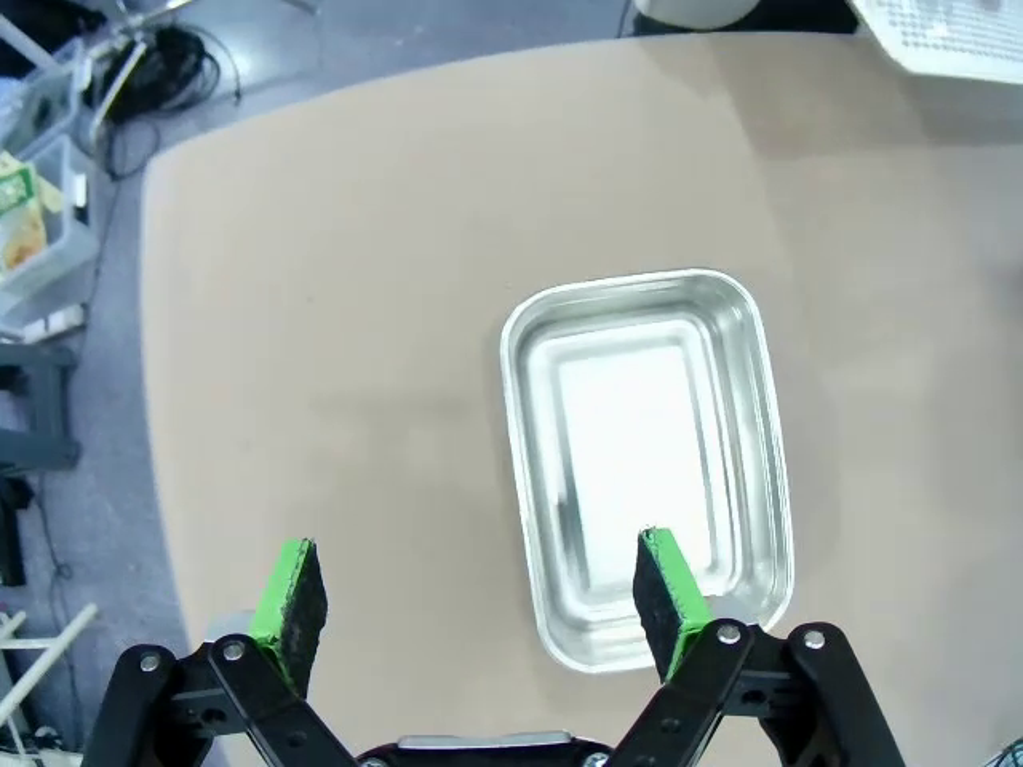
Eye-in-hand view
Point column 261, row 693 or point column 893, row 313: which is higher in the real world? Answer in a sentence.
Of point column 261, row 693 and point column 893, row 313, point column 261, row 693 is higher.
